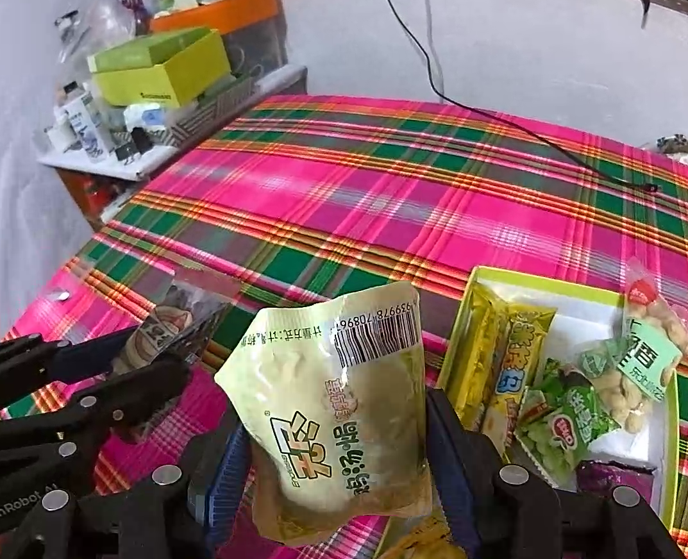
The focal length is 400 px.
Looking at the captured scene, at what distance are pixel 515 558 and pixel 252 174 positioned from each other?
483 mm

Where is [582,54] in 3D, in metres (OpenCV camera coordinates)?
(0.413, -0.395, 0.509)

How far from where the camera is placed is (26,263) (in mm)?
990

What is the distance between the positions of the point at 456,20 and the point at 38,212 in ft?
4.217

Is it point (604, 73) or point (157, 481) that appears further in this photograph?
point (604, 73)

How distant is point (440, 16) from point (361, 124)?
1.090ft

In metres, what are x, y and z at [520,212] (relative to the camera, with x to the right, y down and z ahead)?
(0.170, -0.065, 0.349)

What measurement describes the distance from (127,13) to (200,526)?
106.5 cm

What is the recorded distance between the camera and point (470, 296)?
255mm

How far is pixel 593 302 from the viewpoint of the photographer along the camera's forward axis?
0.776ft

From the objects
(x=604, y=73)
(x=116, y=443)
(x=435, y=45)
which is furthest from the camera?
(x=435, y=45)

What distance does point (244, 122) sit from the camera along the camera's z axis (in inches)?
24.08

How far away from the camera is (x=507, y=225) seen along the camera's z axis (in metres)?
0.340

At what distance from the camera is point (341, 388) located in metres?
0.094

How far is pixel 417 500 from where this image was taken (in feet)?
0.335

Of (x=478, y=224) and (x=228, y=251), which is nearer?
(x=478, y=224)

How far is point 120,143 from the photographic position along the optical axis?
67.5cm

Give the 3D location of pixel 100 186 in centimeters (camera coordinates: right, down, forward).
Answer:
(-74.7, -29.5, 102.5)

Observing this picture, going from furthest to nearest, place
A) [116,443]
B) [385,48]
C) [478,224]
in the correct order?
[385,48] > [478,224] > [116,443]

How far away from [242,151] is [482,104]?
0.483 meters

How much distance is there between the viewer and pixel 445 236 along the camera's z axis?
0.342 meters

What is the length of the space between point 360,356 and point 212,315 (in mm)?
103

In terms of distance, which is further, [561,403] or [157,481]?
[561,403]
